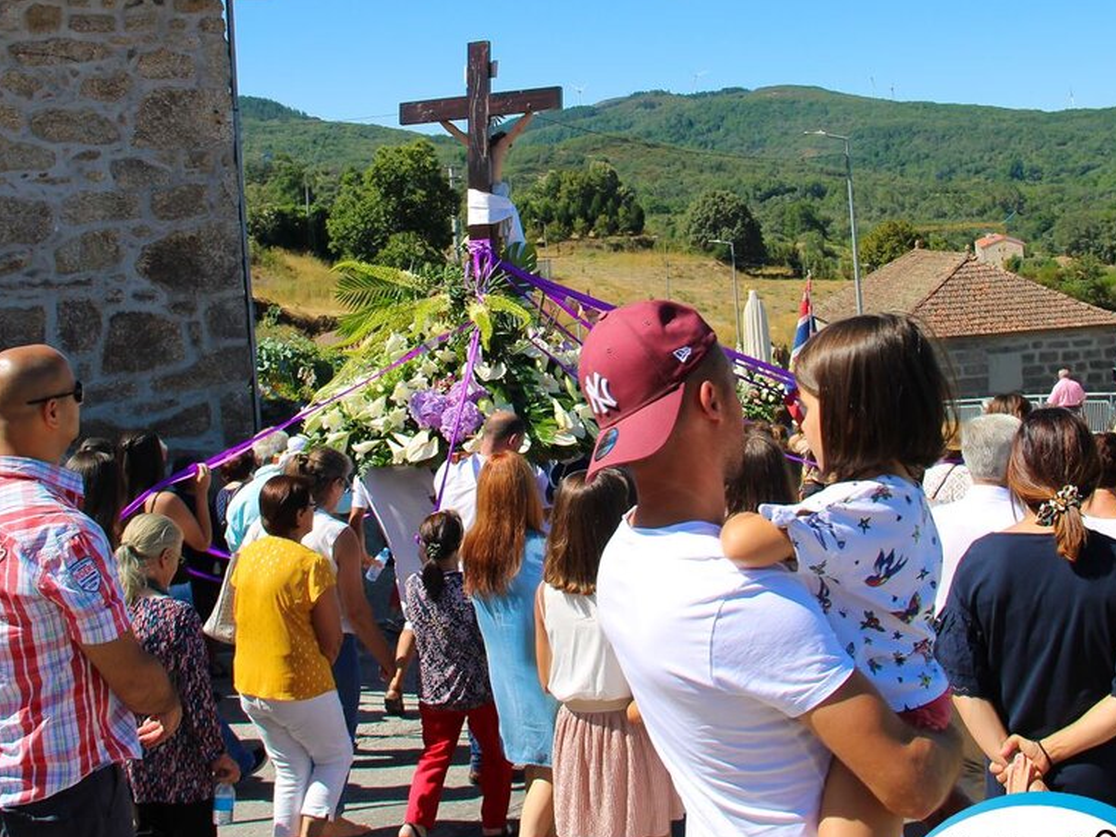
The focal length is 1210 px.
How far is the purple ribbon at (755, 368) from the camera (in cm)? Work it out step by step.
Edge pixels: (726, 355), (795, 382)
Real size ≈ 31.0 cm
Size in the image = sqrt((795 - 726)^2 + (382 - 355)^2) = 74 px
Depth = focal length * real size / size in the image = 1210 * 31.0 / 74 = 506.9 cm
